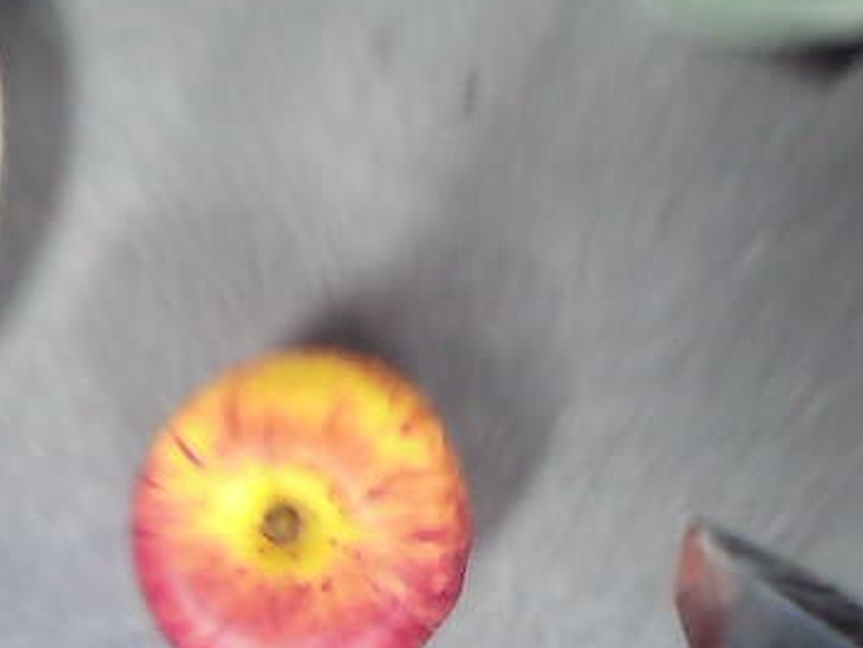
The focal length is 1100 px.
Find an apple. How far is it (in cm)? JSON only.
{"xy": [301, 534], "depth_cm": 21.0}
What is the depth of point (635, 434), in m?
0.27
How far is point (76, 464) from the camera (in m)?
0.27
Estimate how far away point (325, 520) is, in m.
0.21
